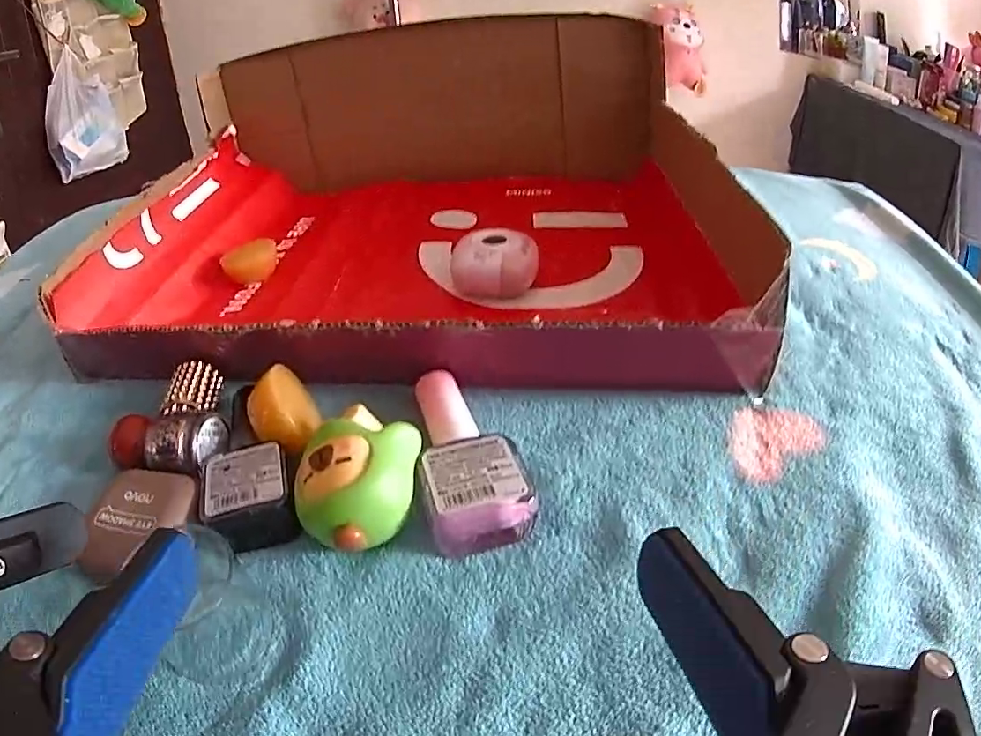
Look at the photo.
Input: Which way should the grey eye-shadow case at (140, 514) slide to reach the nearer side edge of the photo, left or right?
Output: left
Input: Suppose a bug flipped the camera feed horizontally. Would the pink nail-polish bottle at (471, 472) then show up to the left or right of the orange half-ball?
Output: left
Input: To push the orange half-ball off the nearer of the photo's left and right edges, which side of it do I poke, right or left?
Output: right
